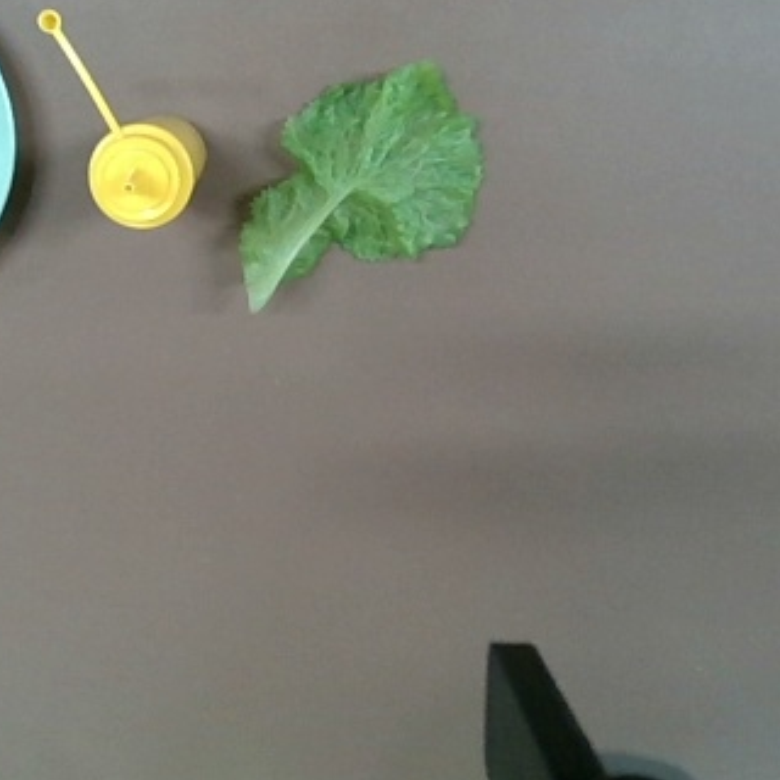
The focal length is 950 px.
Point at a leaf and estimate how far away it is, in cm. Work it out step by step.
Position in the image: (386, 181)
Opposite edges: (253, 213), (477, 138)
Size in pixels = √((477 − 253)² + (213 − 138)²) = 236 px
Actual size ≈ 14.1 cm
Depth = focal length × actual size ÷ size in pixels = 950 × 14.1 ÷ 236 = 56.8 cm
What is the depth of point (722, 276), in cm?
59.2
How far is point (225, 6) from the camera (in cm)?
54.7
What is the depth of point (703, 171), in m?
0.577
